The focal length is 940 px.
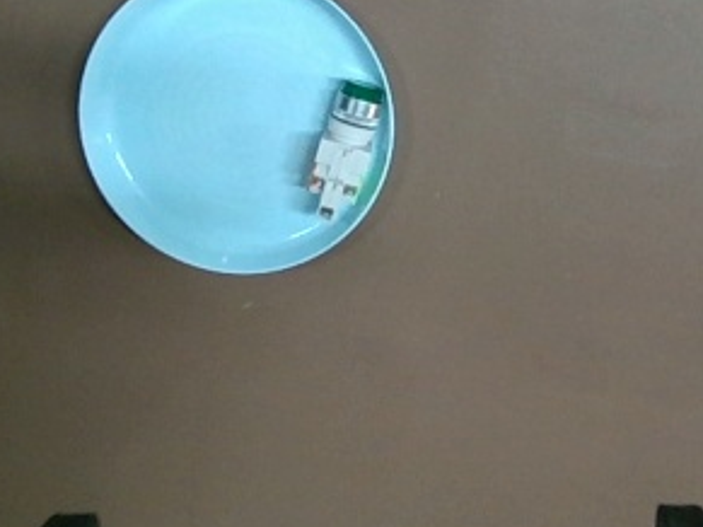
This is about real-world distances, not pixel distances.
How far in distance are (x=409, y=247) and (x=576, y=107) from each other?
134 millimetres

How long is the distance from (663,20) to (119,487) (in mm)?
465

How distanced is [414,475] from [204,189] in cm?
23.5

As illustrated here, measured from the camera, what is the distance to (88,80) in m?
0.56

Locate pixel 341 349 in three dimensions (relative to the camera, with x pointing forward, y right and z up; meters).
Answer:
(0.613, -0.005, -0.054)

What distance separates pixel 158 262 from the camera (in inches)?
23.81

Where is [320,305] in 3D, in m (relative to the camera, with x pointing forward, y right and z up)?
(0.604, -0.019, -0.026)

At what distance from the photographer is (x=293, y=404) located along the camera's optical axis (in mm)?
629

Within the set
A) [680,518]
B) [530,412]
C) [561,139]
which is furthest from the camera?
[530,412]

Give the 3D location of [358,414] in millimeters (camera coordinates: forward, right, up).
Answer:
(627, 6, -97)

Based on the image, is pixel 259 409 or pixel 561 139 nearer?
pixel 561 139

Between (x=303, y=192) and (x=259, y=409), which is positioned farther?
(x=259, y=409)

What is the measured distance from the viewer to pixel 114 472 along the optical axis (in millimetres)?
657

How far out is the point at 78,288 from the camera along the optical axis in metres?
0.62

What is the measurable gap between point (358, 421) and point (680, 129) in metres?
0.28

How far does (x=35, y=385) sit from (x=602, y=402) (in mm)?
370

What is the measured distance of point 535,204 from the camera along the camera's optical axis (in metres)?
0.57

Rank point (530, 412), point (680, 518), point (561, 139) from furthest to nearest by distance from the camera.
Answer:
1. point (530, 412)
2. point (561, 139)
3. point (680, 518)

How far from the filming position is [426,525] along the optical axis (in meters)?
0.65

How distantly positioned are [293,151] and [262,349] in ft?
0.44

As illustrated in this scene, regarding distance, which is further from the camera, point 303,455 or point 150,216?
point 303,455

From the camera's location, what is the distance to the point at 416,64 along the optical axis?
0.55 meters

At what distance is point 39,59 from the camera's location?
0.57m
